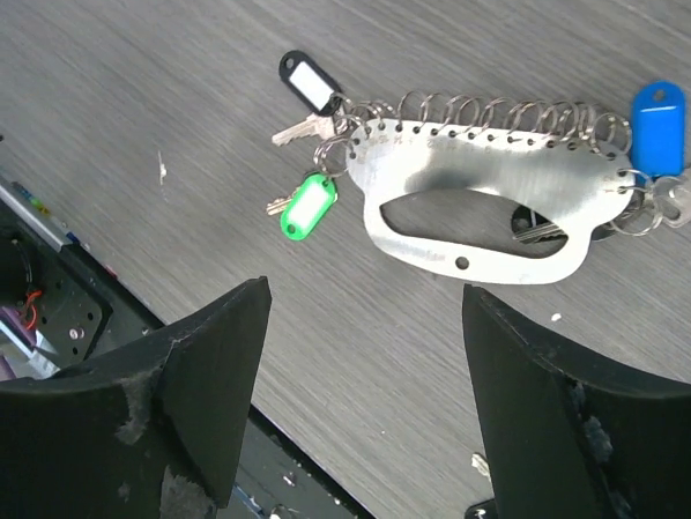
Input: If objects are stored in an array ordered by image column, with index 0 at the left, which gets the last index: the blue tag located at (659, 109) or the silver key located at (317, 125)? Answer in JSON.
Output: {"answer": "the blue tag"}
Input: Turning the picture a quarter turn clockwise, is the silver key located at (317, 125) then below or above the blue tag located at (659, 109)? Answer in JSON.
Output: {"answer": "above"}
